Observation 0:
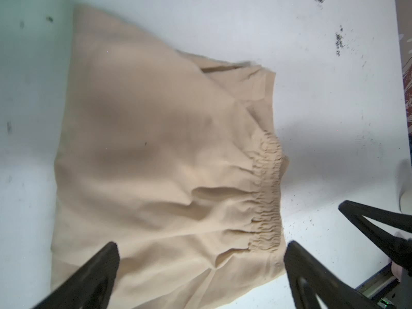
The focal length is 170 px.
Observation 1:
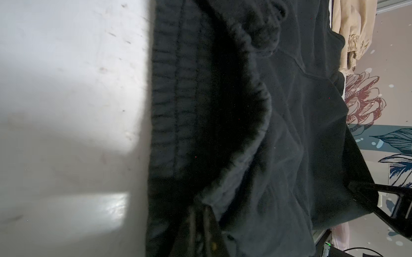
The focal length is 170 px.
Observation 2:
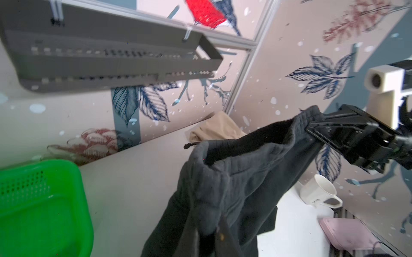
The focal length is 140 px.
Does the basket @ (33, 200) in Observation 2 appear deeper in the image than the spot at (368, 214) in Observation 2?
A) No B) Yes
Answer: A)
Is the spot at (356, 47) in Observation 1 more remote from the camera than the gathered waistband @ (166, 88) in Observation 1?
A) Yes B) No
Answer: A)
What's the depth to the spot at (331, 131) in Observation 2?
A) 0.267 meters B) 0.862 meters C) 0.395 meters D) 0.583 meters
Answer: A)
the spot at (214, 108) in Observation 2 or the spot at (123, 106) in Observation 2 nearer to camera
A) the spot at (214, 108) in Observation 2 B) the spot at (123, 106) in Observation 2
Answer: B)
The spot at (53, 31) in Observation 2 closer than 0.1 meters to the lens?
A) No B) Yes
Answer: A)
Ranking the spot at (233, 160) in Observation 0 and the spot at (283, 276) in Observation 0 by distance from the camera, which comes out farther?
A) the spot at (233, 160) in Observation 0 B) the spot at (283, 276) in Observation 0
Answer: B)
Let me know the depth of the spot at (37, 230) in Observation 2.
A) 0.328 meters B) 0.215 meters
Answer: A)
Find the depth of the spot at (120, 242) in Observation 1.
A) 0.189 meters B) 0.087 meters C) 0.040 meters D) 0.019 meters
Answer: B)
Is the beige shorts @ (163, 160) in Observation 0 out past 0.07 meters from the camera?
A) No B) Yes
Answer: B)
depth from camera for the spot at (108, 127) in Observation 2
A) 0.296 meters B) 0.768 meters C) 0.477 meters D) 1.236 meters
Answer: C)
